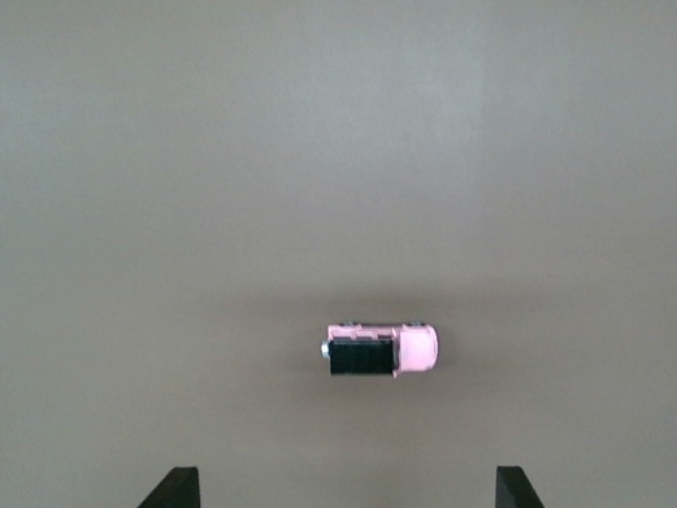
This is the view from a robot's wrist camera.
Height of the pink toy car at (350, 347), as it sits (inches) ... 2
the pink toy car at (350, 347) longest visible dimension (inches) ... 5
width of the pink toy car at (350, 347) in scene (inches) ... 2
